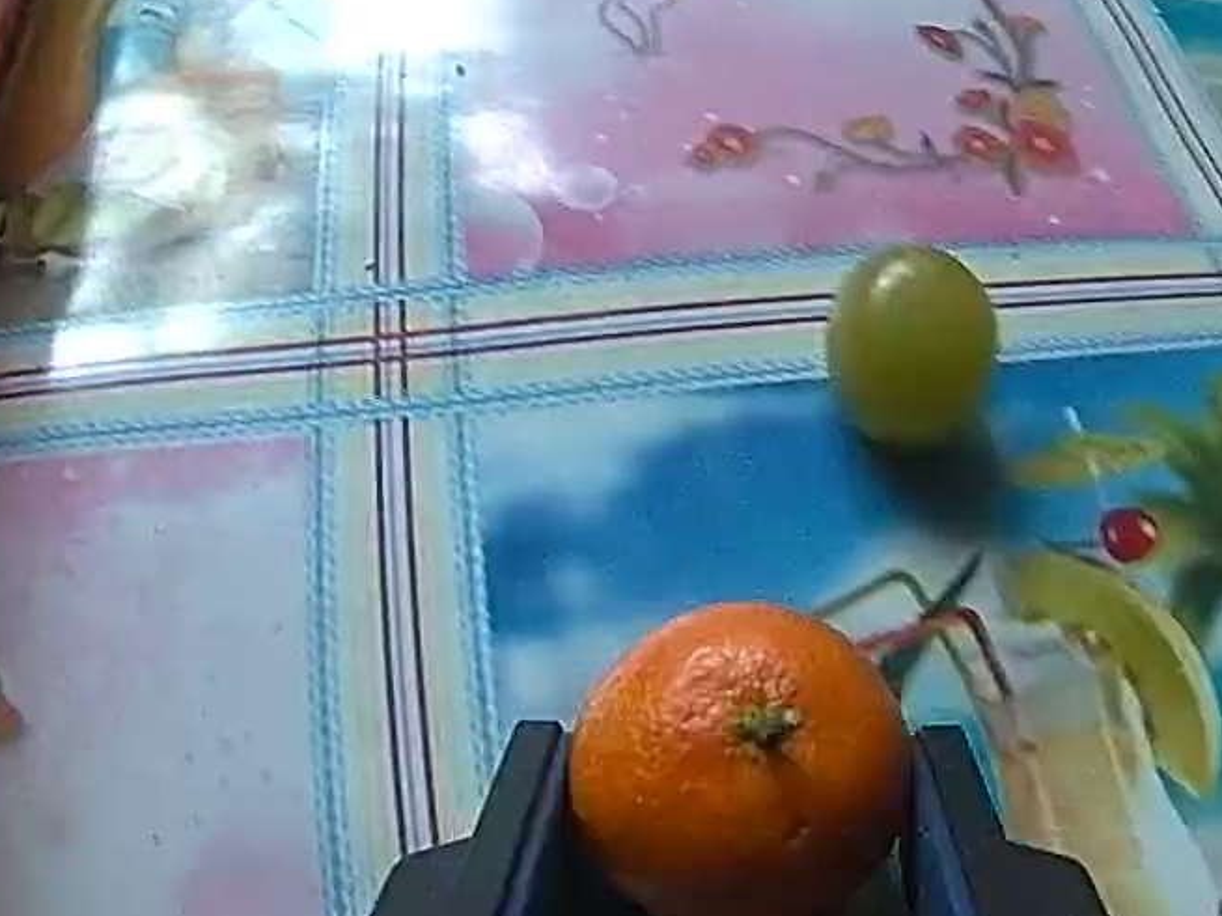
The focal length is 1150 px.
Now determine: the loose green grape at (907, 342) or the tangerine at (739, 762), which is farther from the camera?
the loose green grape
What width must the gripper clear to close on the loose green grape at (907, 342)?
22 millimeters
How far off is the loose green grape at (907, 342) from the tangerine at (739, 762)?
63 millimeters
